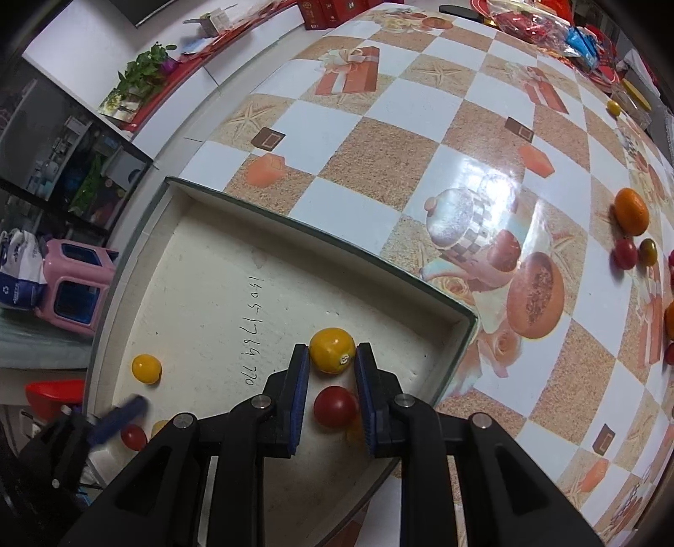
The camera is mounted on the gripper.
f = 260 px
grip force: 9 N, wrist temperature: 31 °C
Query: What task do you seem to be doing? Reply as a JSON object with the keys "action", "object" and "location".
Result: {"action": "pick or place", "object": "small round fruit", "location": "shallow tray"}
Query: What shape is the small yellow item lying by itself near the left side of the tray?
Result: Round, like a ball
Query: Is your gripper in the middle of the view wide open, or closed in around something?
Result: It is closed in around a small round yellow item.
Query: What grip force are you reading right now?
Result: 9 N
Query: What's farther from the viewpoint: the point at (112,343) or the point at (312,494)?
Result: the point at (112,343)
Query: The yellow fruit near (332,350): more than 8cm from the lens or not? True or false?
Result: true
